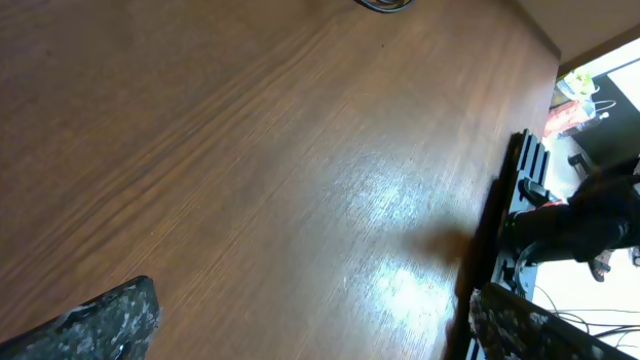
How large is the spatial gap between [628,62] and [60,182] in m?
2.740

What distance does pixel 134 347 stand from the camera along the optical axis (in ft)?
0.275

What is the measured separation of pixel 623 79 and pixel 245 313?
2.714 m

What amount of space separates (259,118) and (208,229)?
0.394 ft

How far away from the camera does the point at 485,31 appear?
0.595 metres

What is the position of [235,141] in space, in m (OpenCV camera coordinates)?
(-0.079, -0.036, 0.313)

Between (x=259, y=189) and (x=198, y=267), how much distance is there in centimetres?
8.5

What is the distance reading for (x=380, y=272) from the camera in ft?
1.117

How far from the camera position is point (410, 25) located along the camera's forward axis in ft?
1.626

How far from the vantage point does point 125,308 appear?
7.9 centimetres

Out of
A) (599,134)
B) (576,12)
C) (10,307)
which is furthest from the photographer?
(599,134)

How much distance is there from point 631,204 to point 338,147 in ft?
0.901

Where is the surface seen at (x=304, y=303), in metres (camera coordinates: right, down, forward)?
(-0.013, 0.109, 0.295)

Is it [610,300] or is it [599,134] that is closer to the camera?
[610,300]

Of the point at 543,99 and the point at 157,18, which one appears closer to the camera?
the point at 157,18

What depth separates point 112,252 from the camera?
0.243 metres

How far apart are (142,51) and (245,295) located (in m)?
0.233

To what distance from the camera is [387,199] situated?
1.226 feet

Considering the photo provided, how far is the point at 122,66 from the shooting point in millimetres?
287

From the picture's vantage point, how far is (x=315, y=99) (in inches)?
14.62

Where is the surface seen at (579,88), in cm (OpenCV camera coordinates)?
(150.3, -52.5, 188.9)

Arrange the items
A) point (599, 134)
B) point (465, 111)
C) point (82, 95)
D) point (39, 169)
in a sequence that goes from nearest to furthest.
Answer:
point (39, 169)
point (82, 95)
point (465, 111)
point (599, 134)

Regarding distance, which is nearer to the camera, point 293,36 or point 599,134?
point 293,36
